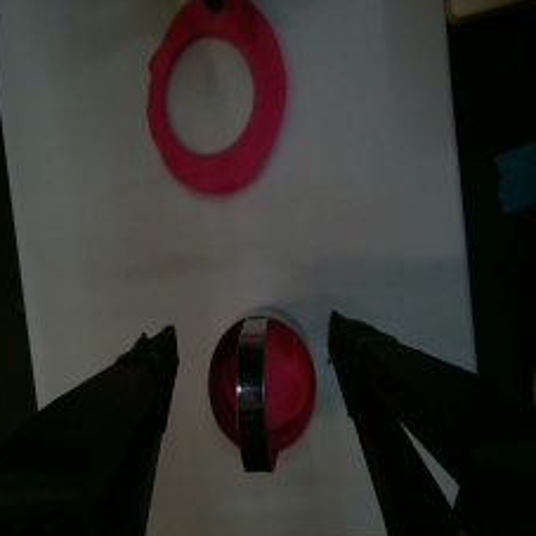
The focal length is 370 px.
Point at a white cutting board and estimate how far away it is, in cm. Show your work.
Position in the image: (357, 211)
Opposite edges: (23, 281), (463, 244)
Span in the image = √((463 - 23)² + (281 - 244)²) = 442 px
Actual span ≈ 26.1 cm
Distance = focal length × actual span / span in the image = 370 × 26.1 / 442 = 21.8 cm
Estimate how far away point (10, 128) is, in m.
0.235
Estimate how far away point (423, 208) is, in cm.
19.5
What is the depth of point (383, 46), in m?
0.195
